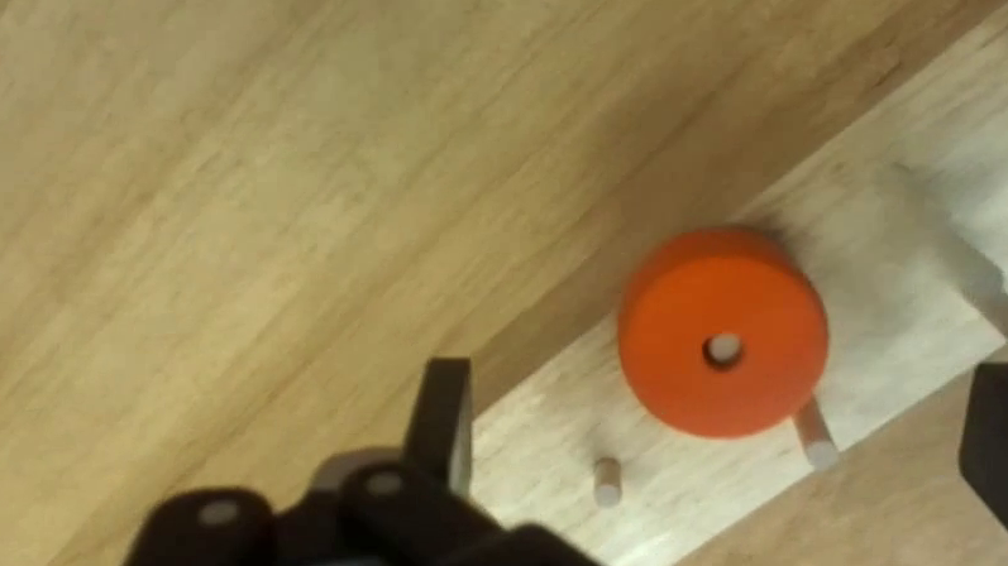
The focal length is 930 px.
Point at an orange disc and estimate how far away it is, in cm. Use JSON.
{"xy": [722, 316], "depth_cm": 16.5}
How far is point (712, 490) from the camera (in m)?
0.200
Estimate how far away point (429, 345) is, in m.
0.204
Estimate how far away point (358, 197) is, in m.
0.194
